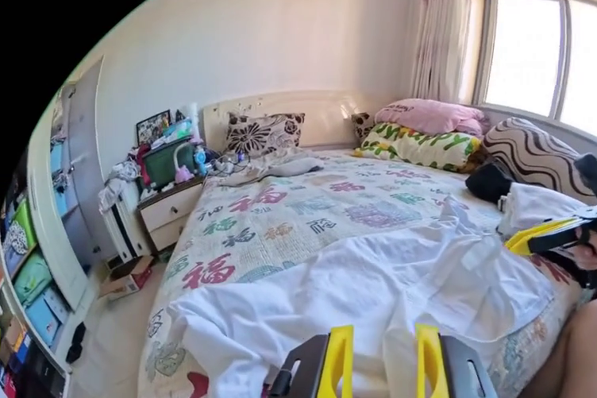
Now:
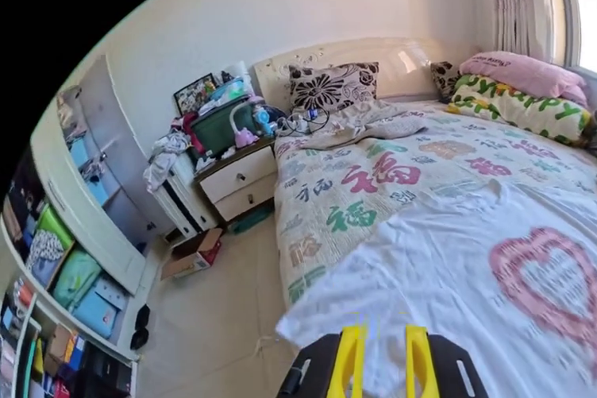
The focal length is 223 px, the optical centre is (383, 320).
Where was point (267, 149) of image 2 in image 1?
[199, 187]
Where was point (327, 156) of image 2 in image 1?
[234, 192]
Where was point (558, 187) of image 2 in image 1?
[407, 193]
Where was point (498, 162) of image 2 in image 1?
[360, 184]
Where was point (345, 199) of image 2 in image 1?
[223, 217]
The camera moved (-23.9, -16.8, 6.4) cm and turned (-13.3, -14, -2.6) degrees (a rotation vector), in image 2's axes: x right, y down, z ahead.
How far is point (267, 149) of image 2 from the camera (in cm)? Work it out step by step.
Match in image 1: (199, 187)
Lens distortion: too large to triangulate
Depth ≈ 91.7 cm
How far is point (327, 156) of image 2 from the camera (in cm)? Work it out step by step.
Match in image 1: (234, 192)
Lens distortion: too large to triangulate
Depth ≈ 65.3 cm
